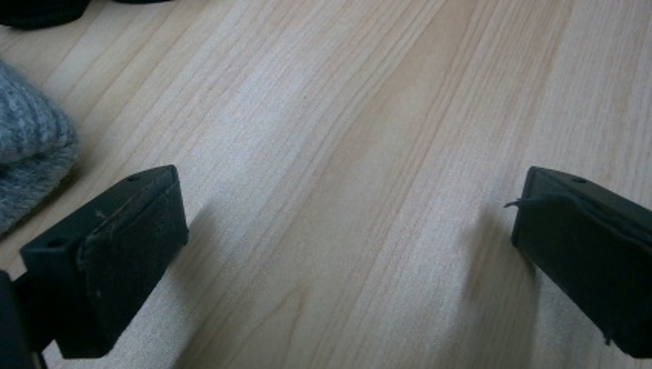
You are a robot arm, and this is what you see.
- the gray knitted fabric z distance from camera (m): 0.08
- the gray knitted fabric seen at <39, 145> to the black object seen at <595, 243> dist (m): 0.13
